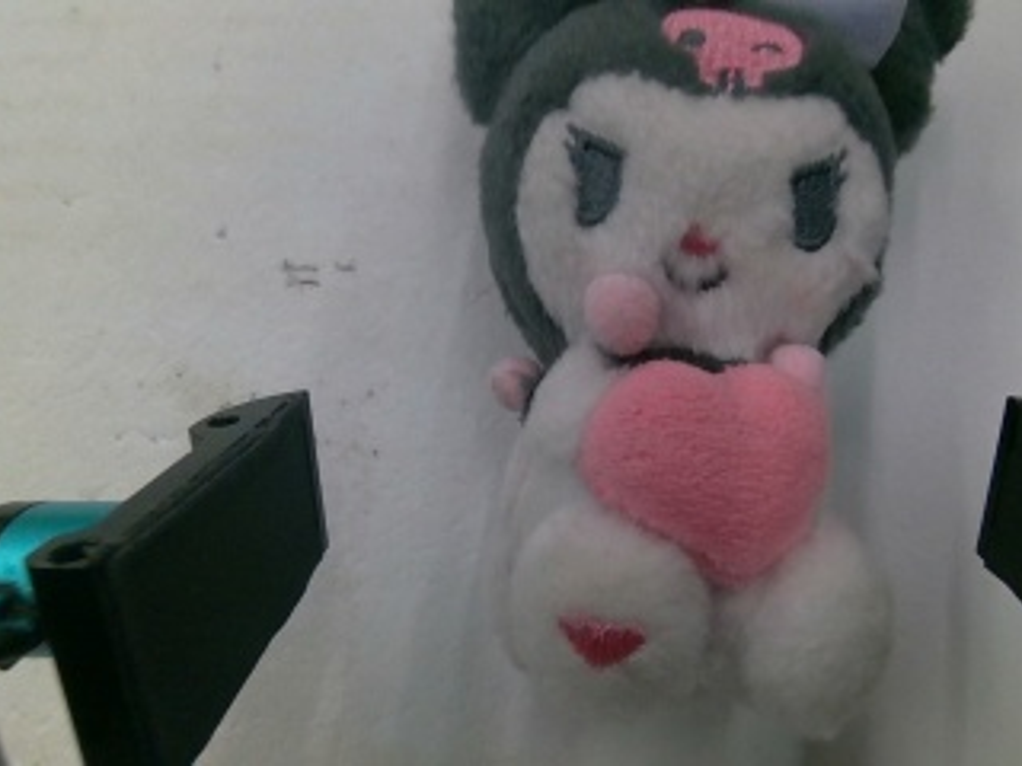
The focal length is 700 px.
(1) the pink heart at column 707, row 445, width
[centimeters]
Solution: The pink heart at column 707, row 445: about 2.6 centimeters.
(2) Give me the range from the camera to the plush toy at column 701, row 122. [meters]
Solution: That's 0.084 meters.
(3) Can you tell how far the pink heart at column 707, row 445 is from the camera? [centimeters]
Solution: Somewhere near 7.6 centimeters.
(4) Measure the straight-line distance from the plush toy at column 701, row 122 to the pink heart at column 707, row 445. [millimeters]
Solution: Roughly 39 millimeters in a straight line.
